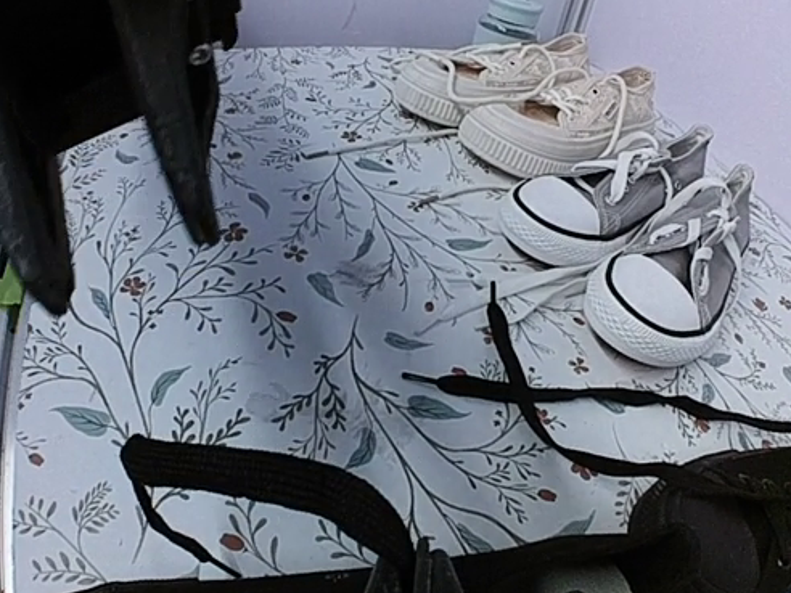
Q: Along the approach direction, how far must the gripper still advance to reach the shoe at x=574, y=122 (inches)?
A: roughly 16.1 inches
Q: How much reach is still needed along the approach axis to get level with the flowered table cover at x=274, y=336 (inches)?
A: roughly 7.5 inches
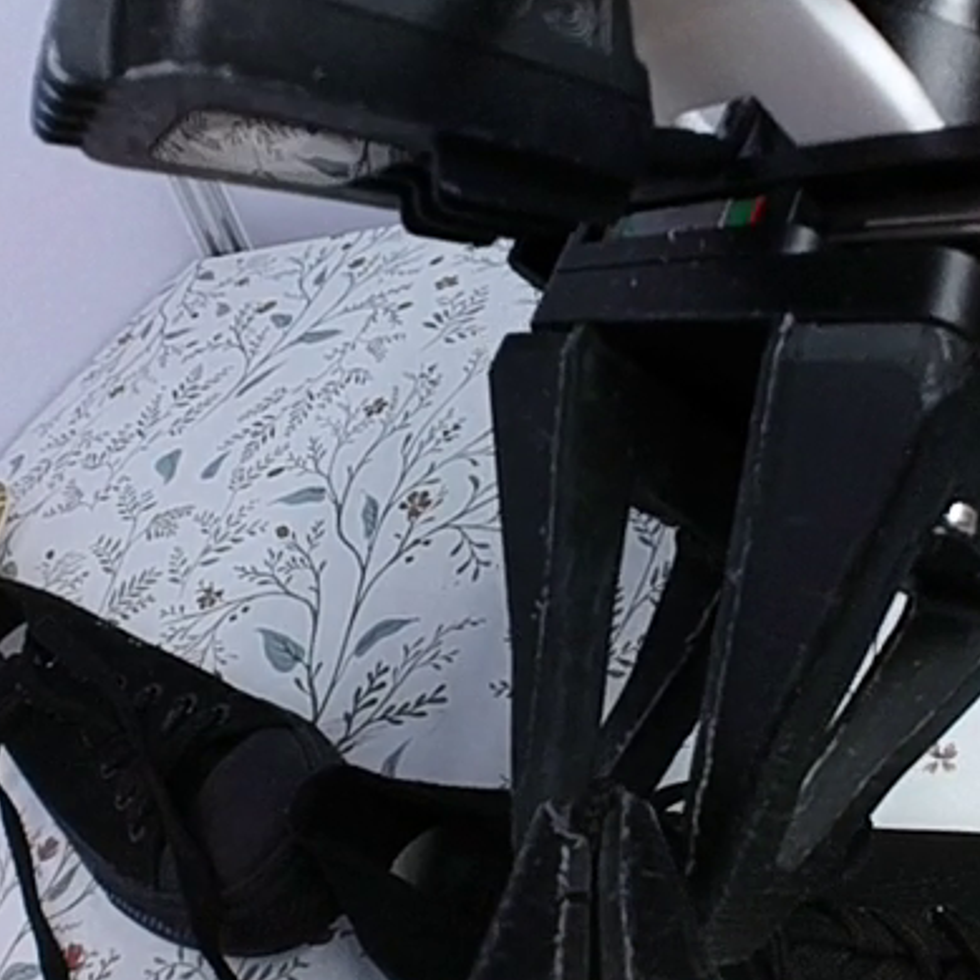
Q: Along the approach direction, how far must the gripper still advance to reach the flowered table cover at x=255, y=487 (inches)?
A: roughly 11.6 inches
Q: How much reach is still needed along the approach axis to get level with the shoe at x=943, y=923 (inches)?
A: roughly 0.9 inches
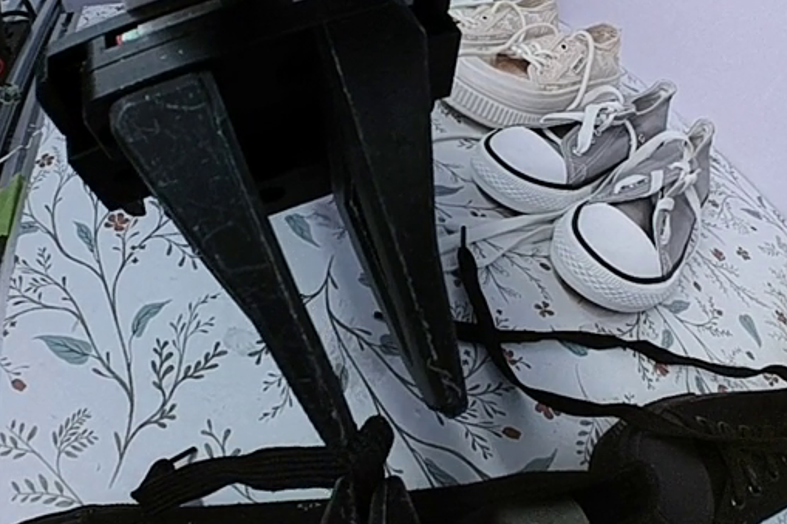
Q: Along the approach direction, how far must the gripper still advance to reach the flowered table cover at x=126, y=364 (inches)?
A: roughly 4.8 inches
Q: How much reach is still needed along the approach axis to get level with the shoe at x=535, y=170 (inches)?
A: roughly 10.6 inches
